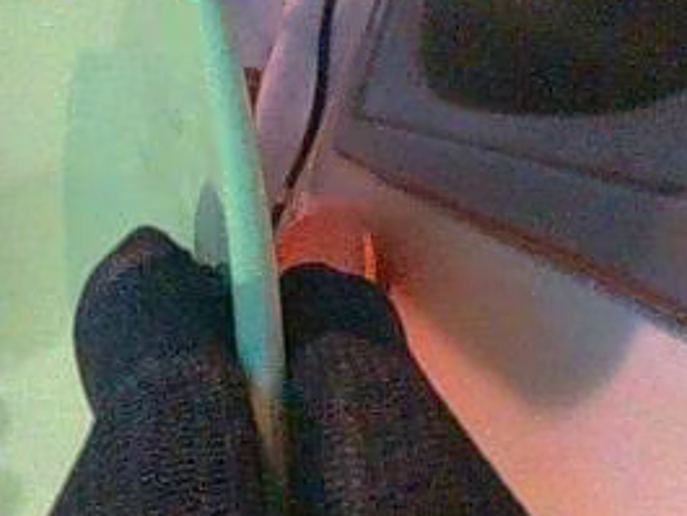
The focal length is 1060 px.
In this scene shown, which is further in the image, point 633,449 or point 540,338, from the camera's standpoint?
point 540,338

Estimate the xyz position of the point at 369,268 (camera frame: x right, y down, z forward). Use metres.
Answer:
(0.008, 0.004, 0.371)

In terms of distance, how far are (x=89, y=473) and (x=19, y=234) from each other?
14.1 centimetres

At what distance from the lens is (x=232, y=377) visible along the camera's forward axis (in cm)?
7.7

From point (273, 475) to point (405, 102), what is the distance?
37.4 cm

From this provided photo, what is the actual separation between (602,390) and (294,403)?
5.77 inches

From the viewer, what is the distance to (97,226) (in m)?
0.172

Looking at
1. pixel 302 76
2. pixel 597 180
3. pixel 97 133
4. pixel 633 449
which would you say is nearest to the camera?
pixel 97 133

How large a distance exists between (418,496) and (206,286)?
1.26 inches

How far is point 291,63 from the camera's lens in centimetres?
57.0

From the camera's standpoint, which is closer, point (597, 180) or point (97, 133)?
point (97, 133)

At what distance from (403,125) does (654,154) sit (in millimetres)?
214

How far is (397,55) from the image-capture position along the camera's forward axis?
471mm

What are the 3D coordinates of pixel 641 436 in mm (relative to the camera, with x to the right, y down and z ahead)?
(52, 32, 198)

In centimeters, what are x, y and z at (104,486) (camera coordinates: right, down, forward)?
(-1.6, 1.5, 6.8)

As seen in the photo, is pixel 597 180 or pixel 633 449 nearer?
pixel 633 449

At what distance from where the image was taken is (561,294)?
0.245m

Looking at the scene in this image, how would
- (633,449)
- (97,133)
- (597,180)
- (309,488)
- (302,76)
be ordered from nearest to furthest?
(309,488) → (97,133) → (633,449) → (597,180) → (302,76)

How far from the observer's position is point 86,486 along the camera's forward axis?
0.069 metres

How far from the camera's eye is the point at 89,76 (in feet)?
0.554

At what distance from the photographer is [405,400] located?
7.6 centimetres

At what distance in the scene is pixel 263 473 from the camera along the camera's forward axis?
77mm

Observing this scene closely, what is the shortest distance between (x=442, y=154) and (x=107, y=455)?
0.300 m
